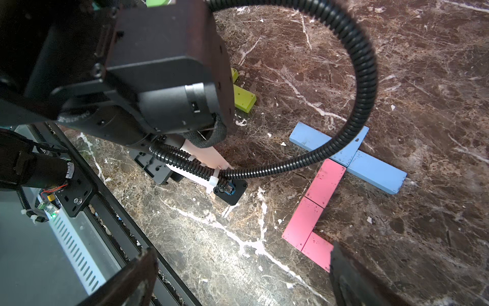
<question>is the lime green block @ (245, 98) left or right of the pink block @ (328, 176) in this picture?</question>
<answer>left</answer>
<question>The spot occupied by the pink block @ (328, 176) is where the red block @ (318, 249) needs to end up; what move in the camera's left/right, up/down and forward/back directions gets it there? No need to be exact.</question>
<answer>right: 22 mm; up: 84 mm; forward: 18 mm</answer>
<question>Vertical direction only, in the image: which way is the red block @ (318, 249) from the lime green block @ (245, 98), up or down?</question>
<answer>down</answer>
